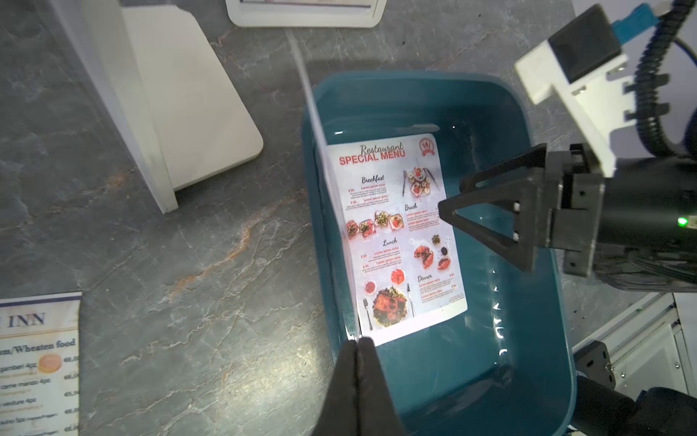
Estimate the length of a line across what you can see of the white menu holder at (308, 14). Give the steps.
Real size ≈ 16.7 cm
Opposite edges: (228, 13), (382, 13)
Size in pixels = 382 − 228 = 154 px
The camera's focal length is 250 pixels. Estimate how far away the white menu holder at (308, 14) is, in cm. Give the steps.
Distance from the camera = focal length × real size / size in pixels = 250 × 16.7 / 154 = 27.1 cm
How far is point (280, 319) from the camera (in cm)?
24.2
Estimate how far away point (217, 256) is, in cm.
23.0
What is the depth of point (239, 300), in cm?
23.3
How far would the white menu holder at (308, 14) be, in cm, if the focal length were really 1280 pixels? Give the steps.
Distance from the camera = focal length × real size / size in pixels = 1280 × 16.7 / 154 = 138.8 cm
